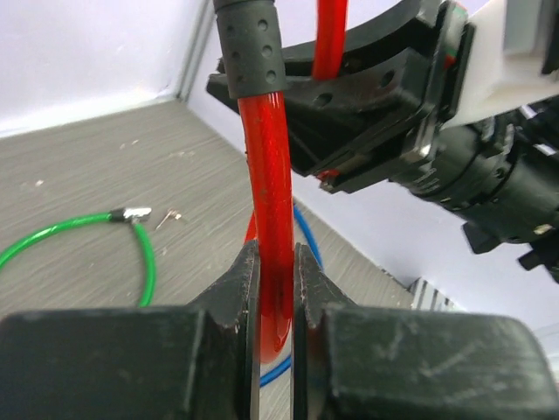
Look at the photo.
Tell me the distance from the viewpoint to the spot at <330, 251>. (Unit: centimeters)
Approximately 70.1 cm
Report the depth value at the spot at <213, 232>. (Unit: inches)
Approximately 23.4 in
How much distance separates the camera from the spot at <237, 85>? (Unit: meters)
Approximately 0.090 m
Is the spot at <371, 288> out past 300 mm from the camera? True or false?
True
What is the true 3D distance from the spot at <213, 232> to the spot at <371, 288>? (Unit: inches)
Approximately 13.0 in
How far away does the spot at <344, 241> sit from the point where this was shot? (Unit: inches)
Approximately 29.3 in
